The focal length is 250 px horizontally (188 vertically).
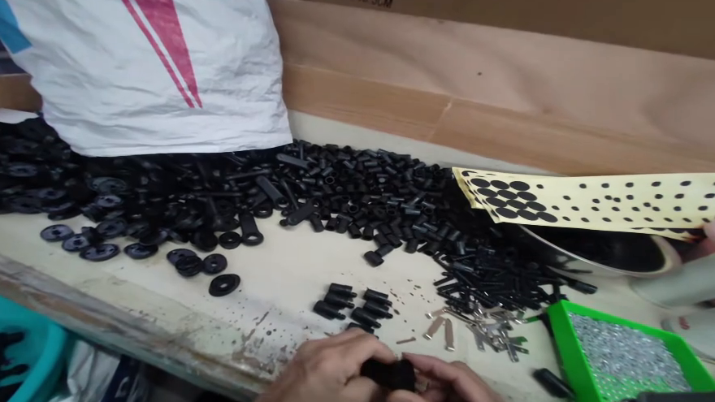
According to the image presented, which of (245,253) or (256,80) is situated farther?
(256,80)

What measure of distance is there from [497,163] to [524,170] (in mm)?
64

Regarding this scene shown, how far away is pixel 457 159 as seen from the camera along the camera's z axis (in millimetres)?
606

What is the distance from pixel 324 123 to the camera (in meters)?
0.623

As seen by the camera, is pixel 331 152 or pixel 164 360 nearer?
pixel 164 360

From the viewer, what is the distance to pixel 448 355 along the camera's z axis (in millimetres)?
289

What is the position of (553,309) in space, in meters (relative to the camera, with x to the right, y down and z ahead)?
(0.267, 0.199, 0.359)

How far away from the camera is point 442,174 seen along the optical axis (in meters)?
0.581

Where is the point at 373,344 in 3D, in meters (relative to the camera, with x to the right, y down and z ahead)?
(0.012, 0.146, 0.186)

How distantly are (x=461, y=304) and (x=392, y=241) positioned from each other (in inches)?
5.91

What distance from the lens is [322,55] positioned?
52.8cm

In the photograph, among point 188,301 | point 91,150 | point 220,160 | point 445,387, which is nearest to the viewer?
point 445,387

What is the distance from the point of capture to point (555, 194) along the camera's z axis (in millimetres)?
512

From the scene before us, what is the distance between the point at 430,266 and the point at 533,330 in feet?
0.526

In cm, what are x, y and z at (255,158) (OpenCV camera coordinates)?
(-20.4, -11.2, 49.8)

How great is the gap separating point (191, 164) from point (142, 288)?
0.913ft

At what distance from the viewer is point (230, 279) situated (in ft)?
0.989

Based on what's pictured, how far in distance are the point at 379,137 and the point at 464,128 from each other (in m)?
0.175

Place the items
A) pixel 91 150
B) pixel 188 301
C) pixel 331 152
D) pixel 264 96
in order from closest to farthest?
pixel 188 301 → pixel 91 150 → pixel 264 96 → pixel 331 152

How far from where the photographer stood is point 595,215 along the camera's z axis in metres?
0.494

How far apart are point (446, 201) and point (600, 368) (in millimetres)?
360

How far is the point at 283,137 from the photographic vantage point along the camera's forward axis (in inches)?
20.96

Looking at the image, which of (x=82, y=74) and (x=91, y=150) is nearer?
(x=82, y=74)
